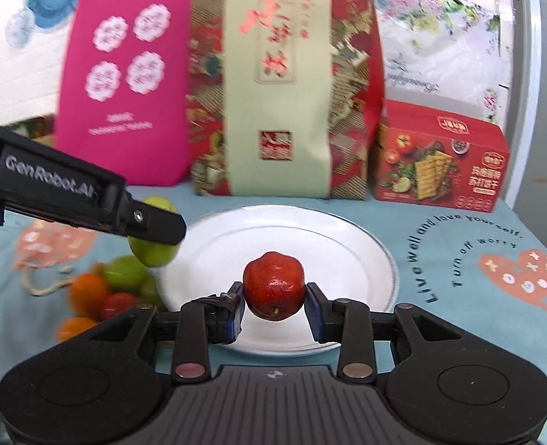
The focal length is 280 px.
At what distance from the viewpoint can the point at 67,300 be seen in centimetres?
20.5

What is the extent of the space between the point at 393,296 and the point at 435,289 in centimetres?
8.3

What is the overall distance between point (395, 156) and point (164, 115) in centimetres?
34.7

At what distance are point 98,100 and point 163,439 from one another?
51.9cm

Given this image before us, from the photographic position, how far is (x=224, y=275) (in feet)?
0.847

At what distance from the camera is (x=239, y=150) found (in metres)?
0.370

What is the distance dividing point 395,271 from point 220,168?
27.0 centimetres

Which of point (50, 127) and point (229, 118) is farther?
point (50, 127)

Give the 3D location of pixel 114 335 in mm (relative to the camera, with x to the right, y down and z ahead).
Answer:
(-49, 35, 72)

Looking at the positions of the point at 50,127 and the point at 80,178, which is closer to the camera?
the point at 80,178

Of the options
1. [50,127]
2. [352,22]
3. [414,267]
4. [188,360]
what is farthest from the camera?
[50,127]

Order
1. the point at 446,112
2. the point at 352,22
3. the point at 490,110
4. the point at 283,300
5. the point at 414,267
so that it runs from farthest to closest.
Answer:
the point at 490,110 > the point at 446,112 > the point at 352,22 > the point at 414,267 > the point at 283,300

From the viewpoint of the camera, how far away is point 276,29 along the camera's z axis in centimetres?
29.4

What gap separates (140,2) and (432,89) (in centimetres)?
57.1

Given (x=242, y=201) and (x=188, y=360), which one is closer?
(x=188, y=360)

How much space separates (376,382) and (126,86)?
50.0 cm

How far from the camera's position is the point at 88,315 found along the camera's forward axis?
0.183m

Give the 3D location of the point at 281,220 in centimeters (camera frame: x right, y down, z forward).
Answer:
(1.0, -0.3, 32.5)

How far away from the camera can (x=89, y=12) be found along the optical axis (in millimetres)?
352

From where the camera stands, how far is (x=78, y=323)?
0.156 meters

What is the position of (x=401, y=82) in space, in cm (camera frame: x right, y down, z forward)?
(24.3, -26.6, 45.6)

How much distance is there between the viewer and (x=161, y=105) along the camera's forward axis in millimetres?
391

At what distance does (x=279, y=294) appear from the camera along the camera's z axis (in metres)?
0.127
